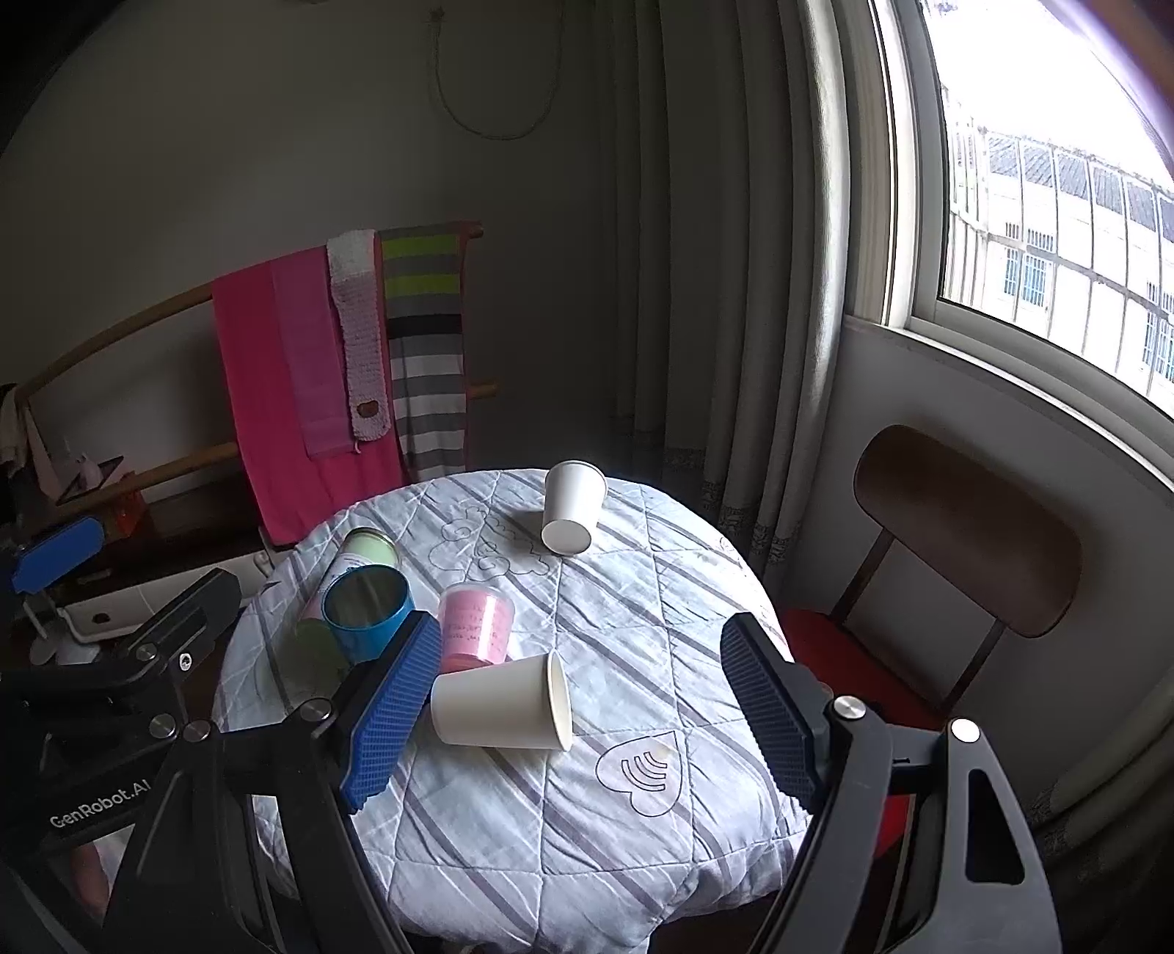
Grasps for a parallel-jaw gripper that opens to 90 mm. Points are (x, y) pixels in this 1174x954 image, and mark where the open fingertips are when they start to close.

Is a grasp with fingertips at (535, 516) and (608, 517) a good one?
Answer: Yes

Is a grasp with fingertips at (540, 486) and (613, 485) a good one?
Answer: Yes

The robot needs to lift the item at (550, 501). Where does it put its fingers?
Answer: [[536, 507], [611, 508]]

